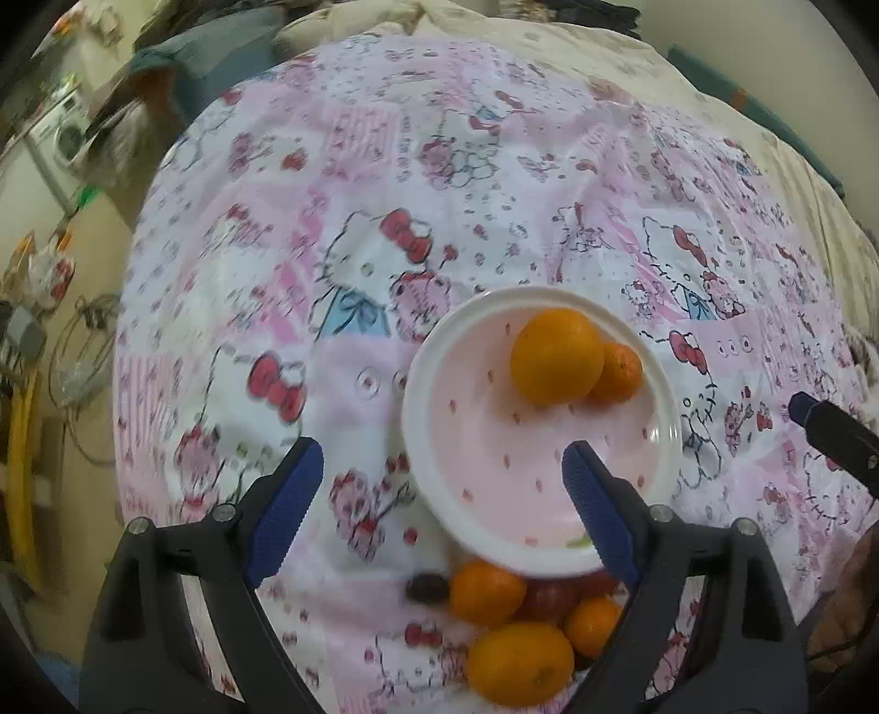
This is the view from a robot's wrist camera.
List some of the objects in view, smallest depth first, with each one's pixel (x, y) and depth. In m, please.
1. orange fruit: [482, 593]; 0.143 m
2. orange fruit: [557, 357]; 0.192 m
3. pink plate: [485, 461]; 0.205 m
4. orange fruit: [621, 377]; 0.207 m

